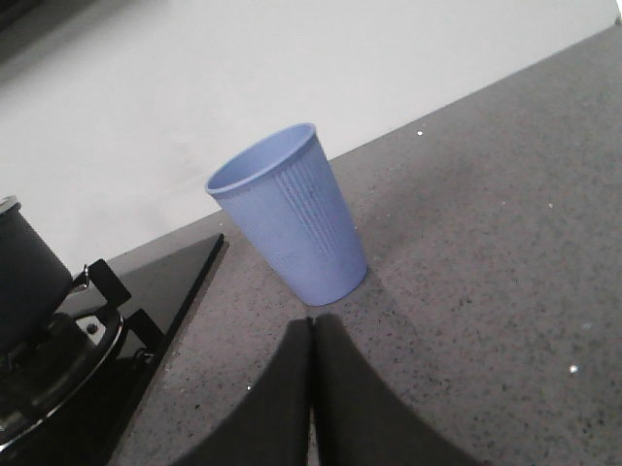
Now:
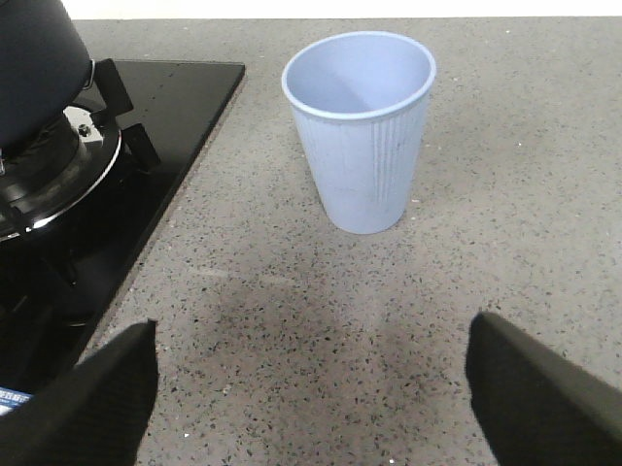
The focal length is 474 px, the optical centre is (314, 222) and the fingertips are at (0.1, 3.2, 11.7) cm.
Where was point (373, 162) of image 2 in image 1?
[296, 215]
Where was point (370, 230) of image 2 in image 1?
[340, 294]
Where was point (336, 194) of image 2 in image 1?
[287, 265]
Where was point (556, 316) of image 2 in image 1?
[525, 284]
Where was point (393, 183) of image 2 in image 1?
[329, 233]
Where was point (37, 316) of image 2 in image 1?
out of view
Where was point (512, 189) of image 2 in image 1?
[456, 213]
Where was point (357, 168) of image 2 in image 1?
[286, 226]
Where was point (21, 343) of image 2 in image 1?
out of view
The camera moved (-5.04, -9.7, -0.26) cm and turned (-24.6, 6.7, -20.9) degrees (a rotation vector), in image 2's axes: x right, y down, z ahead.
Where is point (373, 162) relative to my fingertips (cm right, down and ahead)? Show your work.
Match in image 1: (296, 215)
Lens distortion: small
With the camera's turn undone = (296, 215) rotated by (24.6, -6.7, 20.9) degrees = (280, -18)
Disparity in y = -18 - 162 = -180 px
Pixels from centre = -18 - 222 = -240 px
Depth = (focal length · move down - pixels from centre · move ahead) / disparity = (474 · (-9.7) - (-240) · (-0.26)) / (-180) = (-4597.8 - 62.4) / (-180) = -4660.2 / (-180) = 25.9 cm
Right of the camera = (x - centre x) · depth / focal length = (373 - 314) · 25.9 / 474 = 3.2 cm
Down from the camera = (y - centre y) · depth / focal length = (162 - 222) · 25.9 / 474 = -3.3 cm
From the fingertips = (right, down, depth) - fingertips = (3.2, -3.3, 25.9) - (0.1, 3.2, 11.7) = (3.1, -6.5, 14.2) cm
Would the fingertips close on that exact spot? no
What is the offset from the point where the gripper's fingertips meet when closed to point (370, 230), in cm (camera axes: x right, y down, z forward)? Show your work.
Match in image 1: (340, 294)
Lens distortion: small
With the camera's turn undone = (340, 294) rotated by (24.6, -6.7, 20.9) degrees = (295, 85)
Disparity in y = 85 - 230 = -145 px
Pixels from centre = 85 - 222 = -137 px
Depth = (focal length · move down - pixels from centre · move ahead) / disparity = (474 · (-9.7) - (-137) · (-0.26)) / (-145) = (-4597.8 - 35.62) / (-145) = -4633.42 / (-145) = 32.0 cm
Right of the camera = (x - centre x) · depth / focal length = (370 - 314) · 32.0 / 474 = 3.8 cm
Down from the camera = (y - centre y) · depth / focal length = (230 - 222) · 32.0 / 474 = 0.5 cm
From the fingertips = (right, down, depth) - fingertips = (3.8, 0.5, 32.0) - (0.1, 3.2, 11.7) = (3.7, -2.7, 20.3) cm
Would the fingertips close on that exact spot? no
